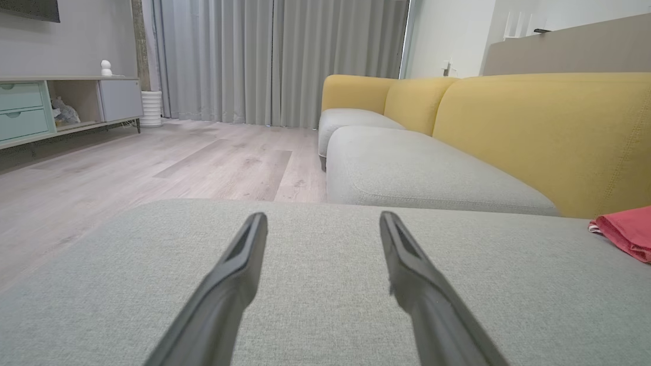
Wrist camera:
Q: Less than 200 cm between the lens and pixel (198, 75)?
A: no
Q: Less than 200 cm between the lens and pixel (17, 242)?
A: yes
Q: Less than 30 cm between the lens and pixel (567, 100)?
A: no
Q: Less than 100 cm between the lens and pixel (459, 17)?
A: no
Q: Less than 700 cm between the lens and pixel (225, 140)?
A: yes
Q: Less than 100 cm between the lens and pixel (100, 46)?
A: no
